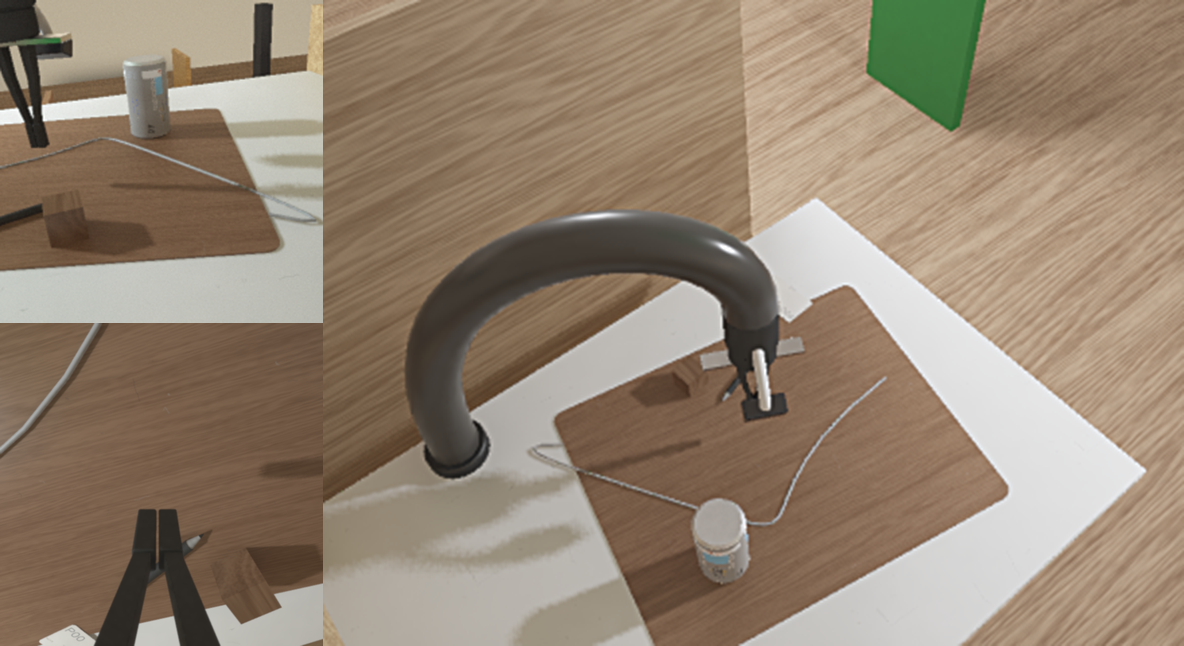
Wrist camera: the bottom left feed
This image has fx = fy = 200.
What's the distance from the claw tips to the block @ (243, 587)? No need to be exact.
11 cm
